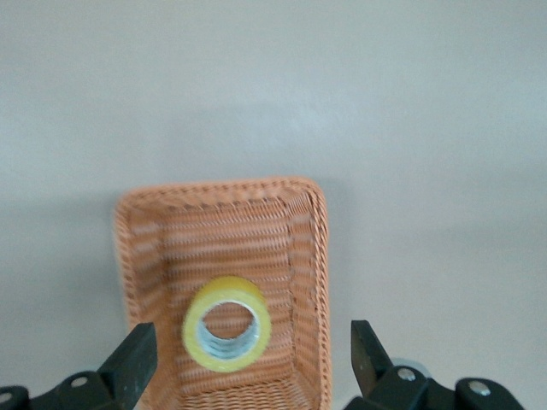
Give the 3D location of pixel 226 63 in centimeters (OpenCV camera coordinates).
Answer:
(-6.1, -17.8, 41.1)

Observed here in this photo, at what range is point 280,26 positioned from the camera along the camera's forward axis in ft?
1.353

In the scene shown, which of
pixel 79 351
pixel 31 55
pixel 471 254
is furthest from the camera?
pixel 471 254

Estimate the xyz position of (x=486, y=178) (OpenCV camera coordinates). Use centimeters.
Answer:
(30.7, -4.1, 47.7)

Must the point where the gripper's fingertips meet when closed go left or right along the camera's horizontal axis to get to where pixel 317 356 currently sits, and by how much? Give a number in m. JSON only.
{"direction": "right", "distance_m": 0.066}

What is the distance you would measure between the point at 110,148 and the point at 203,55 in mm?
163

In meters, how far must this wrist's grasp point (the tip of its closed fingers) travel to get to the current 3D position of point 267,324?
0.279

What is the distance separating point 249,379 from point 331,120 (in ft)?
1.261

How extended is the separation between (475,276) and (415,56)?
33.4 centimetres

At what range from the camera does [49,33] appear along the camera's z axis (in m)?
0.382

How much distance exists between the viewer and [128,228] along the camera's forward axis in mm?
379

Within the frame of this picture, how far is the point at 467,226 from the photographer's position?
48.5 cm

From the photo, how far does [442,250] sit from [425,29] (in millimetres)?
309

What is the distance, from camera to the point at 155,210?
41.3cm

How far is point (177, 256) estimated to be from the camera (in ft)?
1.436

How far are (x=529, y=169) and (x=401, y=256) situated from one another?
0.231 m

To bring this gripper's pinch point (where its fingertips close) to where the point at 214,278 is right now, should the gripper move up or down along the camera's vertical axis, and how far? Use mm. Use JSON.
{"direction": "down", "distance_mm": 38}

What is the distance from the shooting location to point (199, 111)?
41.6cm

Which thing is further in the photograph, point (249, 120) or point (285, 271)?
point (285, 271)

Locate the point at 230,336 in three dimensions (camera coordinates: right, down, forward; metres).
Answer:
(-0.064, 0.184, 0.466)

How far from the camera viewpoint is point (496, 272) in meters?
0.502

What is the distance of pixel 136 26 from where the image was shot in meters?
0.392

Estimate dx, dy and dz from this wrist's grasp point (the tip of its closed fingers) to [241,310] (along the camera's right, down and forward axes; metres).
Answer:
(-0.037, 0.086, 0.298)

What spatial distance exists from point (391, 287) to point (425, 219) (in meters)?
0.110

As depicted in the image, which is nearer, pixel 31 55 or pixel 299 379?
pixel 31 55

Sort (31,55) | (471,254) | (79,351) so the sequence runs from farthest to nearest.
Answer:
(471,254), (79,351), (31,55)

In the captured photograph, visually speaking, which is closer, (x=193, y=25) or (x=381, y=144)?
(x=193, y=25)
